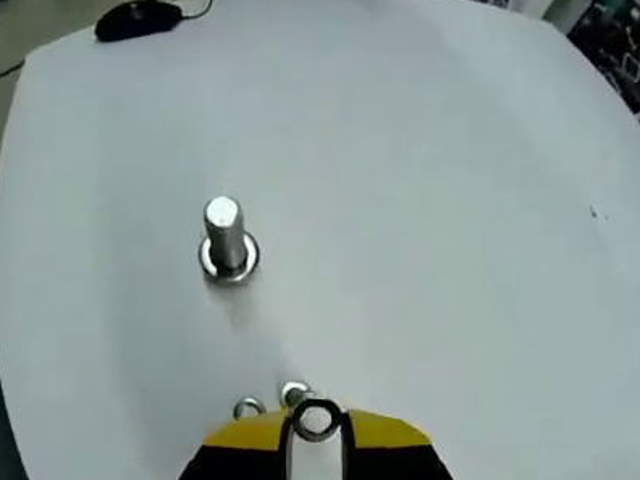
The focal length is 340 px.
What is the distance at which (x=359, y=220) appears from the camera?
245 mm

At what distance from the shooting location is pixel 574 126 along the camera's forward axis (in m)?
0.398

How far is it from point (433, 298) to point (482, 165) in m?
0.154

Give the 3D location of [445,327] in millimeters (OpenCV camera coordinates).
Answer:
(87, 59, 221)

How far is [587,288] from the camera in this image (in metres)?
0.265

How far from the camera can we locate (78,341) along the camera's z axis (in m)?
0.172

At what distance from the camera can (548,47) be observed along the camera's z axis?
552mm

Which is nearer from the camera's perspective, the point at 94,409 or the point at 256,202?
the point at 94,409

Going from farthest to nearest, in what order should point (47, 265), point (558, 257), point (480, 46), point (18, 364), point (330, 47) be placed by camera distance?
point (480, 46) → point (330, 47) → point (558, 257) → point (47, 265) → point (18, 364)

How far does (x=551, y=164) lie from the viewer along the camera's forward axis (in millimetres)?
333

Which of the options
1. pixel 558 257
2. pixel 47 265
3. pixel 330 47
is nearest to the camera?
pixel 47 265

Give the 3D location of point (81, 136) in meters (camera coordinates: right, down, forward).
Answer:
(-0.210, -0.097, 0.241)

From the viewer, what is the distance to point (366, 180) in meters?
0.263

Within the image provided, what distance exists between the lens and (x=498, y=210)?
27.8 centimetres

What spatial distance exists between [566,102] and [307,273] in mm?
539

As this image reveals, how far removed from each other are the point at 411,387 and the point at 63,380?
22.6 cm

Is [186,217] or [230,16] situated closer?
[186,217]

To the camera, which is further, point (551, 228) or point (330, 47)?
point (330, 47)

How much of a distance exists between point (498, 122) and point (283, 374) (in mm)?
349

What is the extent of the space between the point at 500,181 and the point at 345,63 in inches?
7.83

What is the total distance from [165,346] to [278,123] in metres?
0.195

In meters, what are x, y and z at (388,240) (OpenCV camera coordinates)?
(0.049, 0.000, 0.242)

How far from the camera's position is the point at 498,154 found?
313mm
